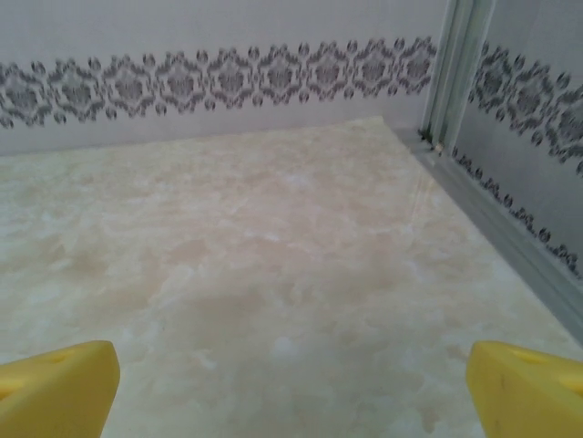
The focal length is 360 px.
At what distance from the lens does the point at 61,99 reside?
0.41 m

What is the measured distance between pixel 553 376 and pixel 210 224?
28.3 centimetres

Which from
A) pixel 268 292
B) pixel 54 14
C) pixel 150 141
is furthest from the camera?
pixel 150 141

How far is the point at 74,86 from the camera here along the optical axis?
407 mm

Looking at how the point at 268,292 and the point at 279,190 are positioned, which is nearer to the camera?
the point at 268,292

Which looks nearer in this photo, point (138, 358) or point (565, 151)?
point (138, 358)

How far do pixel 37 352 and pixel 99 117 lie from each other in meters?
0.30

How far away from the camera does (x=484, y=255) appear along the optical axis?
29.5 cm

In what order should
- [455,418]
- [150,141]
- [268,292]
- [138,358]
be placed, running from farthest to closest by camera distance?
1. [150,141]
2. [268,292]
3. [138,358]
4. [455,418]

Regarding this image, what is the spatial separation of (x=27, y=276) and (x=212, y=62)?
11.29 inches

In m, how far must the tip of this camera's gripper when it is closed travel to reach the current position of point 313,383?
0.13

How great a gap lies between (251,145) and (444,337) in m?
0.30

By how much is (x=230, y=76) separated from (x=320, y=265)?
0.27m

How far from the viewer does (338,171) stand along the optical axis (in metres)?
0.39

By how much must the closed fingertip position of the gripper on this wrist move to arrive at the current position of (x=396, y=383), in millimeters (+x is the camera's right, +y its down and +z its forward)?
(62, 61, 119)

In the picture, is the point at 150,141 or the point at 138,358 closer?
the point at 138,358

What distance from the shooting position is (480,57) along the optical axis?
443mm

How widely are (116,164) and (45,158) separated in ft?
0.29

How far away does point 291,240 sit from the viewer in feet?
1.01

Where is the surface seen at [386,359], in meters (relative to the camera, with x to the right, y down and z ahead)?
(0.060, 0.086, 0.225)

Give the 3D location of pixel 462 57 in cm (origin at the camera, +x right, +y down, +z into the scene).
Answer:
(20.9, -20.3, 43.4)

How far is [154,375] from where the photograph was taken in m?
0.22

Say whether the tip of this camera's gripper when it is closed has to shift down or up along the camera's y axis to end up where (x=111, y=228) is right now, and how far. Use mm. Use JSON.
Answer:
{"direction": "up", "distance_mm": 30}

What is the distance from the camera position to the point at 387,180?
37.9 centimetres

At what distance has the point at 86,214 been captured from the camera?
330mm

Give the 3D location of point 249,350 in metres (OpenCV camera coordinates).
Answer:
(-0.027, 0.082, 0.229)

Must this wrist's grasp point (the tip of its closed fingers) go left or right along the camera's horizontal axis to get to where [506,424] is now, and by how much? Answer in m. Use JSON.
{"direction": "right", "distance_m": 0.047}
